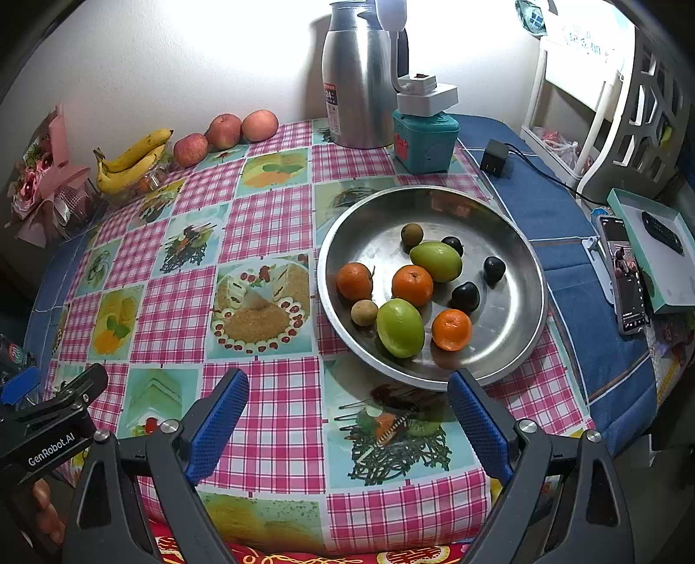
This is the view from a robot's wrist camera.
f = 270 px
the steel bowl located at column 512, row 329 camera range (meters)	0.223
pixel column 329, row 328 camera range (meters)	0.251
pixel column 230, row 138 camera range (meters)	0.430
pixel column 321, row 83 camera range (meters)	0.413
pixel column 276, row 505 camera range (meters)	0.158
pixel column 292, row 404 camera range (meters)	0.215
